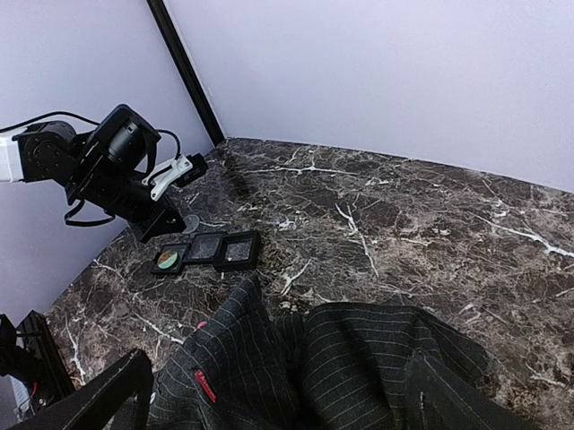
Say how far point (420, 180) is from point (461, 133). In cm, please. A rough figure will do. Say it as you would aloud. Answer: eleven centimetres
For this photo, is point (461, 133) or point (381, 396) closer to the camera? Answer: point (381, 396)
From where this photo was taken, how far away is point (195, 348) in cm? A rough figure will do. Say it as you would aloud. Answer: nineteen centimetres
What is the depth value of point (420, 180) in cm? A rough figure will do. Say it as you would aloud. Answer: fifty centimetres
